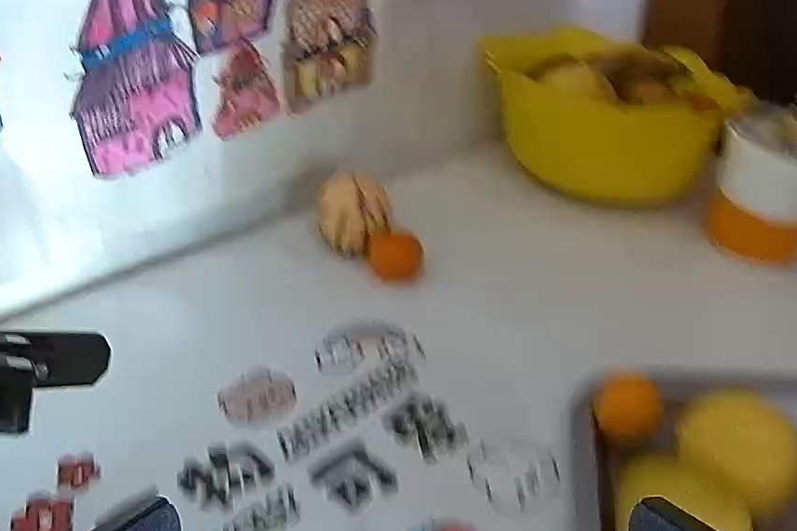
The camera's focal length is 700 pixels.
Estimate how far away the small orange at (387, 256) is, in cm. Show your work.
True size ≈ 3.5 cm
Opposite edges: (367, 256), (424, 256)
Size in pixels = 424 - 367 = 57 px
Distance from the camera = focal length × true size / size in pixels = 700 × 3.5 / 57 = 43.0 cm
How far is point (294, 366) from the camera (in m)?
0.369
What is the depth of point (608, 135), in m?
0.458
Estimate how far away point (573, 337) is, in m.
0.399
